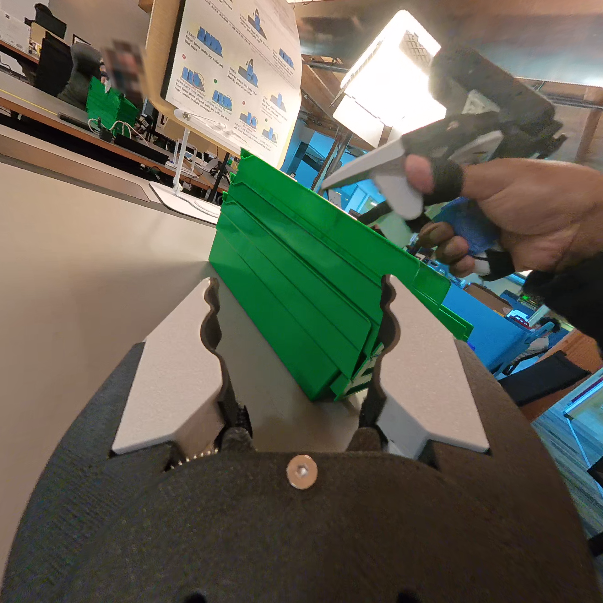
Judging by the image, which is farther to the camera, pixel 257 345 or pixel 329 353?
pixel 257 345

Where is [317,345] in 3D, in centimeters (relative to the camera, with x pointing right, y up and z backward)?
(1.5, -4.1, -23.1)

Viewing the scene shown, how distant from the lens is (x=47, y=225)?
0.259m

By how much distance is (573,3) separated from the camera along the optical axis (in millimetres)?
1599

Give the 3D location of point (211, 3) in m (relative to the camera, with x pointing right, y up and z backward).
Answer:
(-0.167, 0.554, -0.470)

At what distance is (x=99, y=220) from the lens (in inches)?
12.63

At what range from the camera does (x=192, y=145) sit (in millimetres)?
1680

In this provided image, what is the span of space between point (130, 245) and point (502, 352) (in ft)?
3.459

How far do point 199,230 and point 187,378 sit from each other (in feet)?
1.501

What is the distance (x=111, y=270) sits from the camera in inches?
9.94

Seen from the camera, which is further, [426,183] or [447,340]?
[426,183]

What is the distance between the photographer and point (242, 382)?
8.53 inches

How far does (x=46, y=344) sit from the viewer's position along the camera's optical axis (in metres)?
0.160

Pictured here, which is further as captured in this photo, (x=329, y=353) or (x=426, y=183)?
(x=329, y=353)

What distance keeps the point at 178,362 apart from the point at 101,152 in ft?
6.015

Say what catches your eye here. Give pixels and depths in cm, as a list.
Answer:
- beige table (81, 261): 24.0 cm
- bright lamp panel (388, 75): 59.0 cm
- instruction board (235, 75): 53.6 cm

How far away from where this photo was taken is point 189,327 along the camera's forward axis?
9.3 cm

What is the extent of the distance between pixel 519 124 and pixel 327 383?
0.858 ft
